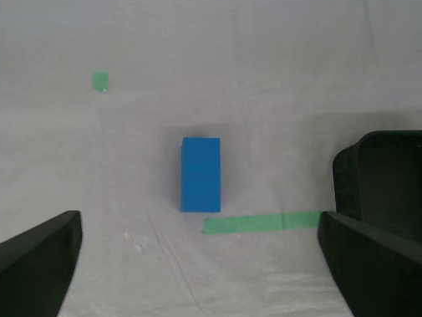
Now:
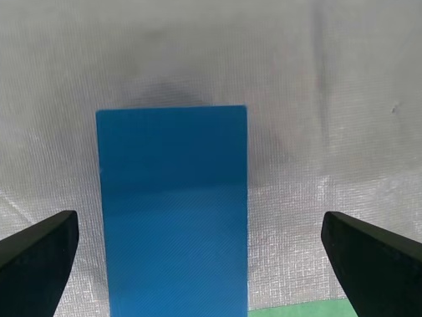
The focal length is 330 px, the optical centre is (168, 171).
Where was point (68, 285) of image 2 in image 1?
[163, 198]
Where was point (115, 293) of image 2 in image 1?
[185, 183]
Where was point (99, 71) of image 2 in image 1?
[179, 131]
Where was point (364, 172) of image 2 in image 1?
[261, 166]
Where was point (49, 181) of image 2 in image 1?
[161, 162]
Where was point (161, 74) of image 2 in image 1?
[197, 133]
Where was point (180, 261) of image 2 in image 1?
[202, 175]
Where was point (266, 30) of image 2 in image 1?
[229, 122]
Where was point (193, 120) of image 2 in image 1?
[206, 140]
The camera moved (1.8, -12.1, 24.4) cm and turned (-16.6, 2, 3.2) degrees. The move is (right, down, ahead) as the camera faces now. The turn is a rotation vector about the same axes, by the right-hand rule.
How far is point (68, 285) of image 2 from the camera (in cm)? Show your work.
Match in image 1: (163, 198)
Lens distortion: small
With the camera's turn undone = (163, 198) rotated by (16.6, -2, -3.2) degrees = (150, 102)
Disparity in y = 102 - 285 = -183 px
Pixels from centre = 102 - 171 = -69 px
Depth = (focal length * move down - pixels from centre * move ahead) / disparity = (330 * (-12.1) - (-69) * 24.4) / (-183) = (-3993 - (-1683.6)) / (-183) = -2309.4 / (-183) = 12.6 cm
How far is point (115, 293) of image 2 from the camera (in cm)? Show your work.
Match in image 1: (185, 183)
Lens distortion: small
With the camera's turn undone = (185, 183) rotated by (16.6, -2, -3.2) degrees = (172, 85)
Disparity in y = 85 - 293 = -208 px
Pixels from centre = 85 - 171 = -86 px
Depth = (focal length * move down - pixels from centre * move ahead) / disparity = (330 * (-12.1) - (-86) * 24.4) / (-208) = (-3993 - (-2098.4)) / (-208) = -1894.6 / (-208) = 9.1 cm
